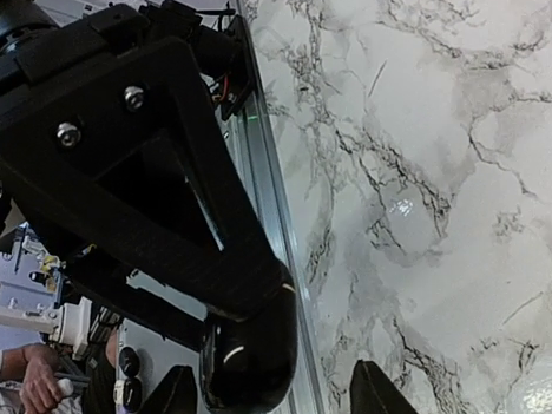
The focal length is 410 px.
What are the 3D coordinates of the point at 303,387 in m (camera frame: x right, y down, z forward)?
(0.019, 0.123, 0.260)

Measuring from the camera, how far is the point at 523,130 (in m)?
0.169

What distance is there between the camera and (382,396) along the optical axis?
78 mm

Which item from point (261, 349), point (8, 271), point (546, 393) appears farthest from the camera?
point (8, 271)

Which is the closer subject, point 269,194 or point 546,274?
point 546,274

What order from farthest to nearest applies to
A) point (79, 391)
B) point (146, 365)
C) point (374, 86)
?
point (79, 391)
point (146, 365)
point (374, 86)

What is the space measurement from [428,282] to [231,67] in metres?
0.401

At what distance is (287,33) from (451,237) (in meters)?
0.316

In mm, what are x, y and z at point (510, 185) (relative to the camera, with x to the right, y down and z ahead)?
(111, -8, 171)

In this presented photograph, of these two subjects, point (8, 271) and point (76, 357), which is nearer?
point (76, 357)

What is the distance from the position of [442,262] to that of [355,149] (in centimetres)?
11.1

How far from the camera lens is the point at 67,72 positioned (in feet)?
0.329

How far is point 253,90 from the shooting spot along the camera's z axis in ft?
1.506

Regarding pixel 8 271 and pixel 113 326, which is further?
pixel 8 271

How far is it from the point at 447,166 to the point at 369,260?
0.073 meters

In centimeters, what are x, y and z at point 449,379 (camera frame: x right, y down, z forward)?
(8.3, 8.4, 17.2)

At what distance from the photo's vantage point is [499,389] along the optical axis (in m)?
0.149

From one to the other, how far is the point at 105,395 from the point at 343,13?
851mm

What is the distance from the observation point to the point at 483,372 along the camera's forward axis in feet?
0.521

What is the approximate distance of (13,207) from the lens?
0.417 feet

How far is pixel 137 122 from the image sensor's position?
10.6cm

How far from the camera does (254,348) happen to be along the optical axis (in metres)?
0.092

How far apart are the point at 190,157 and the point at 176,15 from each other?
40.9cm
